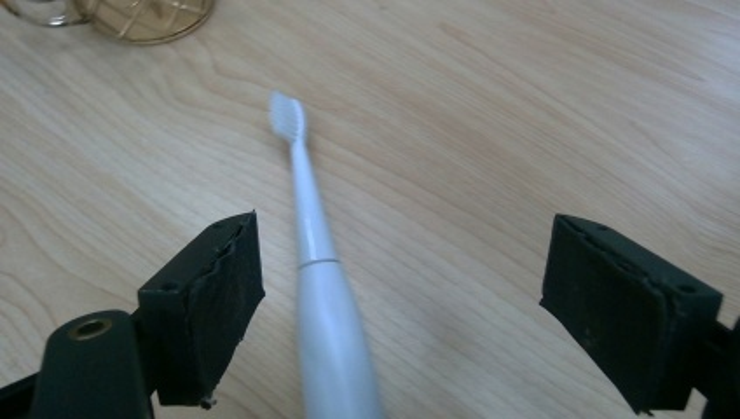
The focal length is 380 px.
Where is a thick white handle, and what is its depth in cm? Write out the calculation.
Location: (341, 386)
Endpoints: (301, 346), (364, 338)
Size in pixels = √((364 − 301)² + (346 − 338)²) = 64 px
True size ≈ 2.1 cm
Depth = focal length × true size ÷ size in pixels = 380 × 2.1 ÷ 64 = 12.5 cm
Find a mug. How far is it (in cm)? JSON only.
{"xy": [137, 21], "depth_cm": 18.8}
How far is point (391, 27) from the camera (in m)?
0.219
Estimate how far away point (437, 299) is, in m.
0.152
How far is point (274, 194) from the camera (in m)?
0.168
